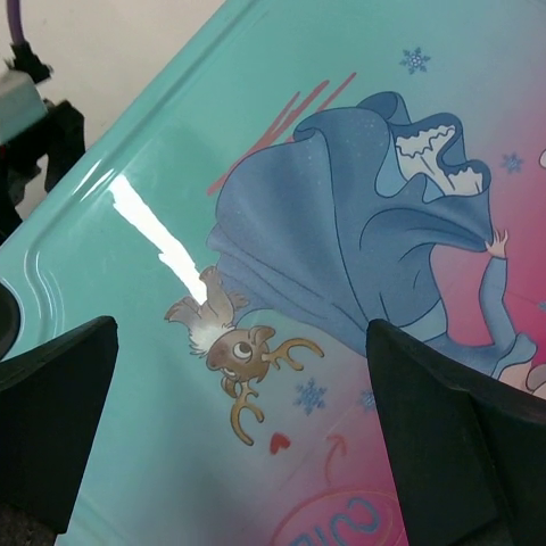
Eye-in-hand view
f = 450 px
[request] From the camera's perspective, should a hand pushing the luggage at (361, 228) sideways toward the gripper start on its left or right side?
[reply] right
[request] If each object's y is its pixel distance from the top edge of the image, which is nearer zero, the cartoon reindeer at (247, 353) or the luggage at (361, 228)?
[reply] the luggage
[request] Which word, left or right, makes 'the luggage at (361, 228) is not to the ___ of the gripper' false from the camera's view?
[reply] right
